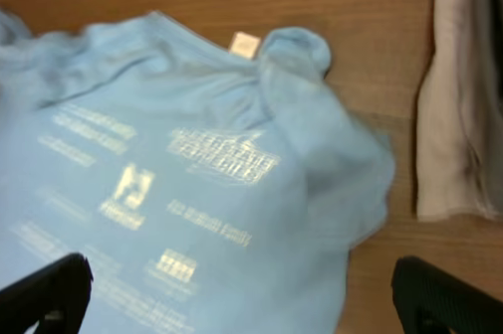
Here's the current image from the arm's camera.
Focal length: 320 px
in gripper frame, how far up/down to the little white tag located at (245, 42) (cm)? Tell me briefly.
Go 4cm up.
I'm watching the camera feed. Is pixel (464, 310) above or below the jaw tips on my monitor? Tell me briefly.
In the picture, pixel (464, 310) is below the jaw tips.
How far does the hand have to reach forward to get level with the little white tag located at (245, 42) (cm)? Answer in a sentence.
The axial distance from the jaws to the little white tag located at (245, 42) is 29cm.
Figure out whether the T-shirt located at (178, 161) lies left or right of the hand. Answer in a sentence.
Measured against the claw, the T-shirt located at (178, 161) lies left.
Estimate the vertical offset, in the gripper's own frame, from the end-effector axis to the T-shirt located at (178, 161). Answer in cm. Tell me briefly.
Move the gripper 9cm down.
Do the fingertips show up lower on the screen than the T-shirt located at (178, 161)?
Yes.
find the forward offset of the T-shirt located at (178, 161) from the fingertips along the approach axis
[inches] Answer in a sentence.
Projected onto the approach axis, the distance from the fingertips to the T-shirt located at (178, 161) comes to 10in.
